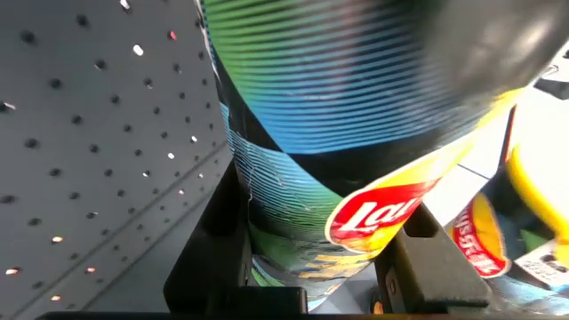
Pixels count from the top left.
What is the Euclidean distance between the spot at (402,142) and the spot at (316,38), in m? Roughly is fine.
About 0.02 meters
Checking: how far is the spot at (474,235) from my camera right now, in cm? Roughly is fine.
About 14 centimeters
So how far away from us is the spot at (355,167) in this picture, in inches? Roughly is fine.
About 2 inches
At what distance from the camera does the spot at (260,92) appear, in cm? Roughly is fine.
About 4 centimeters
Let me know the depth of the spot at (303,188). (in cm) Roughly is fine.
About 6 centimeters
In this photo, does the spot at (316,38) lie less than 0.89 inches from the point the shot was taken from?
No
